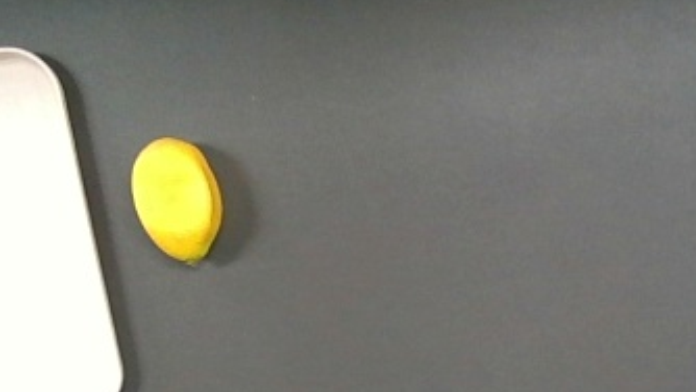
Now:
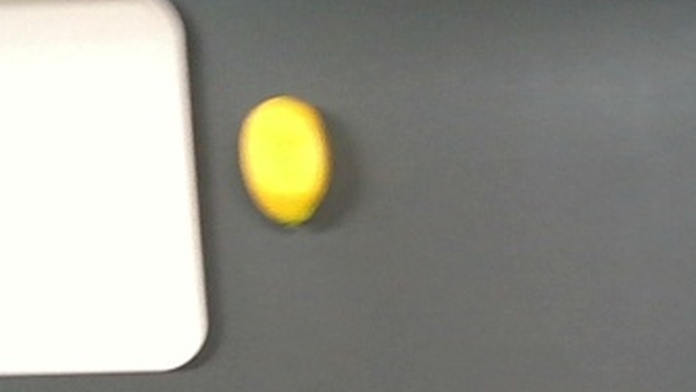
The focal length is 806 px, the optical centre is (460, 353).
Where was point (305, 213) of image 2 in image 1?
[201, 249]
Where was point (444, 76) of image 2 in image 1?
[324, 98]
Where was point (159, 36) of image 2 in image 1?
[41, 93]
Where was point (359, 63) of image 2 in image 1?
[239, 96]
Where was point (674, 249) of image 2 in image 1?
[572, 242]
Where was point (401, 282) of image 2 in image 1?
[308, 305]
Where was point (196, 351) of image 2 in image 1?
out of view
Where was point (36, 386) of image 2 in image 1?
out of view
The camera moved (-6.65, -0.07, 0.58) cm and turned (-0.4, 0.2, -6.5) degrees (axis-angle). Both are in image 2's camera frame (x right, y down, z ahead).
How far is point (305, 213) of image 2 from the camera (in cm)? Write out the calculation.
In image 1: (201, 249)
Lens distortion: small
With the camera's turn undone = (201, 249) rotated by (0.4, -0.2, 6.5) degrees = (211, 214)
Shift in x = 211 - 305 = -94 px
Pixels from centre = 211 - 460 = -249 px
Depth = (focal length * move right - pixels from centre * move ahead) / shift = (806 * (-6.65) - (-249) * 0.58) / (-94) = (-5359.9 - (-144.42)) / (-94) = -5215.48 / (-94) = 55.5 cm
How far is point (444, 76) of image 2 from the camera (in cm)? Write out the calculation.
In image 1: (324, 98)
Lens distortion: small
With the camera's turn undone = (324, 98) rotated by (0.4, -0.2, 6.5) degrees = (351, 78)
Shift in x = 351 - 444 = -93 px
Pixels from centre = 351 - 460 = -109 px
Depth = (focal length * move right - pixels from centre * move ahead) / shift = (806 * (-6.65) - (-109) * 0.58) / (-93) = (-5359.9 - (-63.22)) / (-93) = -5296.68 / (-93) = 57.0 cm
